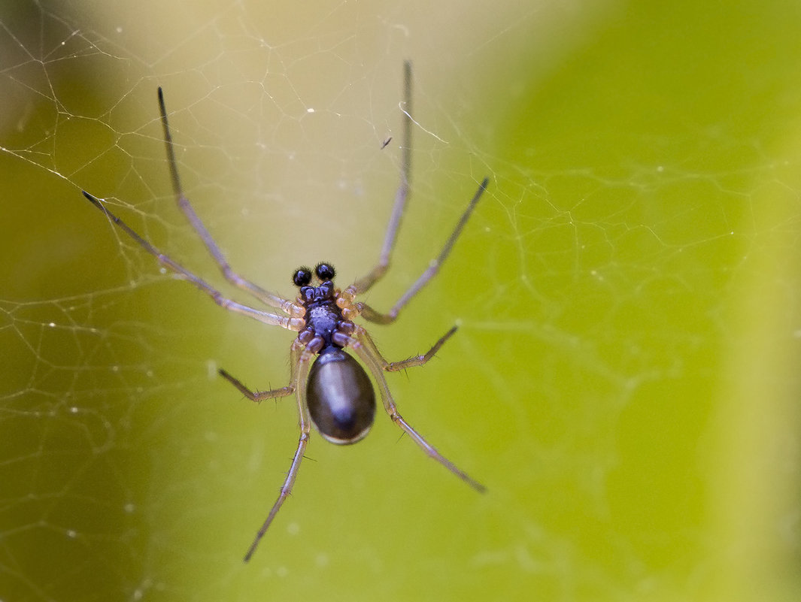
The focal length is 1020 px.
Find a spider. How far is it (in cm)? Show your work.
Location: (320, 325)
Endpoints: (159, 89), (476, 489)
Span in the image = sqrt((476 - 159)^2 + (489 - 89)^2) = 510 px
Actual span: about 1.2 cm
Distance from the camera = focal length * actual span / span in the image = 1020 * 1.2 / 510 = 2.4 cm
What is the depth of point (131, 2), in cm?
2.5
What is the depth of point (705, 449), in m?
0.028
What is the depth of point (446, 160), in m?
0.025
